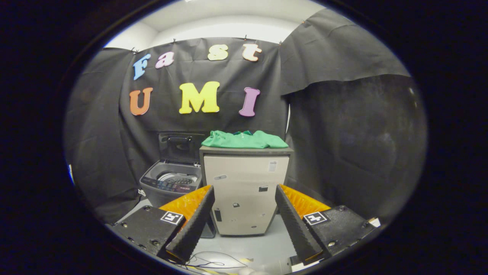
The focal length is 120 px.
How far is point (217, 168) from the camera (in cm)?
50.1
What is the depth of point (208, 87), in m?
0.932
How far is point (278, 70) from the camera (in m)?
0.976
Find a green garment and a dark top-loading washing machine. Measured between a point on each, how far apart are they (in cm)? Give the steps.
Green garment: at (222, 139), depth ≈ 56.8 cm
Dark top-loading washing machine: at (172, 178), depth ≈ 72.3 cm
Offset across the image ≈ 50.7 cm
Depth offset = 72.3 − 56.8 = 15.5 cm
Total distance = √(offset across the image² + depth offset²) = √(50.7² + 15.5²) = 53.0 cm
